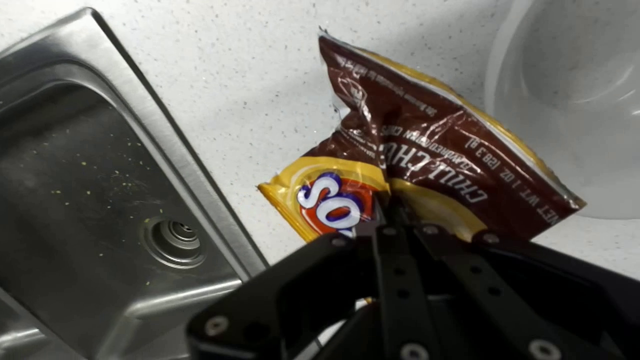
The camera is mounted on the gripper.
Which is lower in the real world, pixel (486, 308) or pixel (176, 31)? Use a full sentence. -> The one that's lower is pixel (176, 31).
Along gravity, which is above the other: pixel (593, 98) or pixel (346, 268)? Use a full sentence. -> Of pixel (593, 98) and pixel (346, 268), pixel (346, 268) is higher.
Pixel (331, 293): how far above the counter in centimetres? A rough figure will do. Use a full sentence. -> Pixel (331, 293) is 23 cm above the counter.
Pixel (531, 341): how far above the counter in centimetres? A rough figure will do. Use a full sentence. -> Measured up from the counter, pixel (531, 341) is at 26 cm.
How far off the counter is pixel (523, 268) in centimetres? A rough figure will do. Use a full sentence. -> Pixel (523, 268) is 23 cm above the counter.
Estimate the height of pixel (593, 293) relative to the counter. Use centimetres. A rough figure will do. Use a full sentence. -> Measured up from the counter, pixel (593, 293) is at 24 cm.
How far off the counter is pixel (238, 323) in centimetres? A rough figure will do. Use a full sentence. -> Pixel (238, 323) is 26 cm above the counter.
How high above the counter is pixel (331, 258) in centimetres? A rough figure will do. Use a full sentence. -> Relative to the counter, the height of pixel (331, 258) is 23 cm.
